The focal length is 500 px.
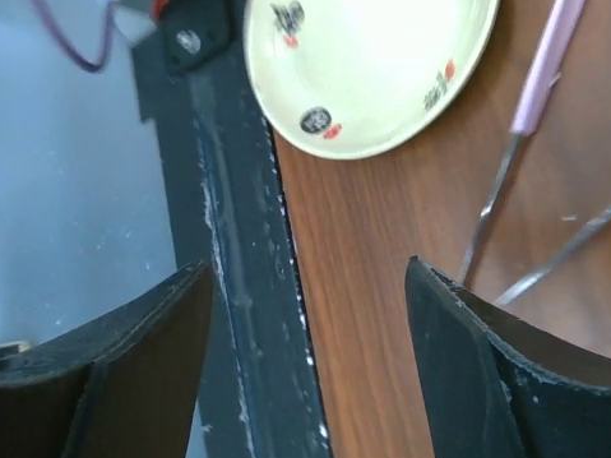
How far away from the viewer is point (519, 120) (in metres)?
0.21

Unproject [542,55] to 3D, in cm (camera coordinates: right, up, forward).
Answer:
(9.5, 7.0, 19.6)

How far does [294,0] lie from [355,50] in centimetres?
5.4

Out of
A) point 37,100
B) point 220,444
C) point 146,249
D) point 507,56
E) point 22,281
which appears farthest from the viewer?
point 22,281

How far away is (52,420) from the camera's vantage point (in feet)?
0.20

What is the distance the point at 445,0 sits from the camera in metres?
0.23

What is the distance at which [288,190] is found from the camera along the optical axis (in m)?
0.31

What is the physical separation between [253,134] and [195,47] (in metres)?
0.08

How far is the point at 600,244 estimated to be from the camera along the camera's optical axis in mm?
203

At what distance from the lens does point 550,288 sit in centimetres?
21.6

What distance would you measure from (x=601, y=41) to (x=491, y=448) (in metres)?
0.19

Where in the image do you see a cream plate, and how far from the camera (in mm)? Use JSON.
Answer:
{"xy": [373, 17], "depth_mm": 257}

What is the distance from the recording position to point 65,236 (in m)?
0.49

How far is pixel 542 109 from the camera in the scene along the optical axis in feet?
0.70

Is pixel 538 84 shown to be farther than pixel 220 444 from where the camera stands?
No

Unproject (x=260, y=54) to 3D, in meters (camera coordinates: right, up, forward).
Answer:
(-0.027, 0.104, 0.294)

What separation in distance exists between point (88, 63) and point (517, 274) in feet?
1.34

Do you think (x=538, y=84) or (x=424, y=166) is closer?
(x=538, y=84)
